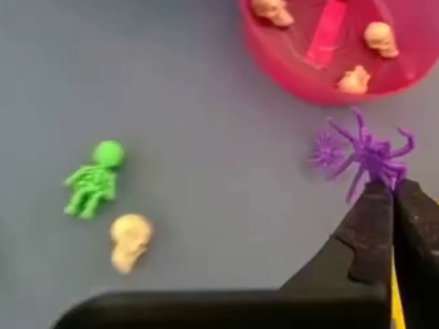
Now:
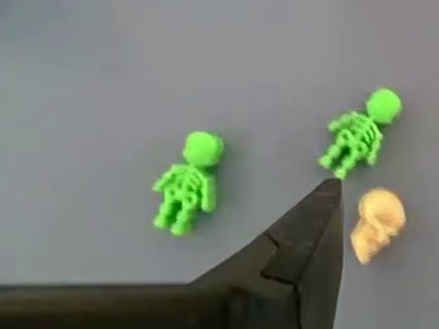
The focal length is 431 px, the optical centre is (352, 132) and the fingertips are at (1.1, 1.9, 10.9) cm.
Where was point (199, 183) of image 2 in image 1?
out of view
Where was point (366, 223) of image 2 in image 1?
[119, 243]
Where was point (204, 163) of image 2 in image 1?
out of view
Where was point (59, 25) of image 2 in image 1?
out of view
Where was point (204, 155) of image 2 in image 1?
out of view
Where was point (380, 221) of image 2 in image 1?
[129, 238]
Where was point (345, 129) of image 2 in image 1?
[80, 181]
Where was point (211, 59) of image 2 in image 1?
out of view
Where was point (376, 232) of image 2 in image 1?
[128, 247]
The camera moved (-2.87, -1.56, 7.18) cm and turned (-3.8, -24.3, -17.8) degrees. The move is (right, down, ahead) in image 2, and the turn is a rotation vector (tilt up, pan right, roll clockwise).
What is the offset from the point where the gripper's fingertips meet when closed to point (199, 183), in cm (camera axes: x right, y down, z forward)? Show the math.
Same point in image 1: out of view, so can't triangulate
Estimated depth ~ 14.1 cm
Right of the camera = (x - centre x) * depth / focal length = (199 - 352) * 14.1 / 431 = -5.0 cm
Down from the camera = (y - centre y) * depth / focal length = (183 - 132) * 14.1 / 431 = 1.7 cm
From the fingertips = (right, down, depth) - fingertips = (-5.0, 1.7, 14.1) - (1.1, 1.9, 10.9) = (-6.1, -0.2, 3.2) cm
Between the fingers? no
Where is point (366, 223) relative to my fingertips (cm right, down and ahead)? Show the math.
Same point in image 1: (119, 243)
Lens distortion: small
Without the rotation = (119, 243) rotated by (3.8, 24.3, 17.8) degrees = (305, 161)
Parallax in y = 161 - 223 = -62 px
Pixels from centre = 161 - 132 = 29 px
Depth = (focal length * move down - pixels from centre * move ahead) / parallax = (431 * (-1.56) - 29 * 7.18) / (-62) = (-672.36 - 208.22) / (-62) = -880.58 / (-62) = 14.2 cm
Right of the camera = (x - centre x) * depth / focal length = (366 - 352) * 14.2 / 431 = 0.5 cm
Down from the camera = (y - centre y) * depth / focal length = (223 - 132) * 14.2 / 431 = 3.0 cm
From the fingertips = (right, down, depth) - fingertips = (0.5, 3.0, 14.2) - (1.1, 1.9, 10.9) = (-0.6, 1.1, 3.3) cm
Between the fingers? no
